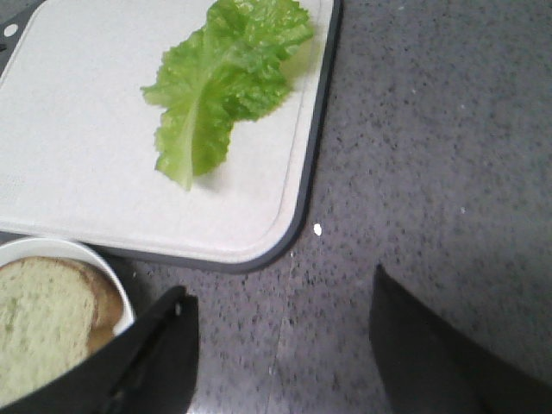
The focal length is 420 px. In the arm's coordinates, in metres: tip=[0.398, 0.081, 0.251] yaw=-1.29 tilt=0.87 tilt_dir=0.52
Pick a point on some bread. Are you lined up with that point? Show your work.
Bread: at (60, 306)
Going straight down, the gripper lands at: (350, 363)
Error right in the picture ~ -0.168 m
Error up in the picture ~ 0.036 m
Picture right, in the arm's axes = (cos(yaw), sin(yaw)) = (cos(-1.29), sin(-1.29)) = (0.277, -0.961)
Picture up, in the arm's axes = (-sin(yaw), cos(yaw)) = (0.961, 0.277)
Move = error right * picture right + error up * picture up = -0.168 * (0.277, -0.961) + 0.036 * (0.961, 0.277) = (-0.012, 0.171) m
Goal = tip + move = (0.398, 0.081) + (-0.012, 0.171) = (0.386, 0.252) m
Distance to move = sqrt((-0.012)**2 + 0.171**2) = 0.171 m
Lined up (within 0.02 m)? 0.171 >= 0.02, so no
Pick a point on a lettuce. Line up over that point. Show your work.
Lettuce: at (221, 78)
Going straight down, the gripper lands at: (350, 363)
Error right in the picture ~ -0.069 m
Error up in the picture ~ 0.190 m
Picture right, in the arm's axes = (cos(yaw), sin(yaw)) = (cos(-1.29), sin(-1.29)) = (0.277, -0.961)
Picture up, in the arm's axes = (-sin(yaw), cos(yaw)) = (0.961, 0.277)
Move = error right * picture right + error up * picture up = -0.069 * (0.277, -0.961) + 0.190 * (0.961, 0.277) = (0.163, 0.119) m
Goal = tip + move = (0.398, 0.081) + (0.163, 0.119) = (0.561, 0.200) m
Distance to move = sqrt(0.163**2 + 0.119**2) = 0.202 m
Lined up to begin with (within 0.02 m)? 0.202 >= 0.02, so no
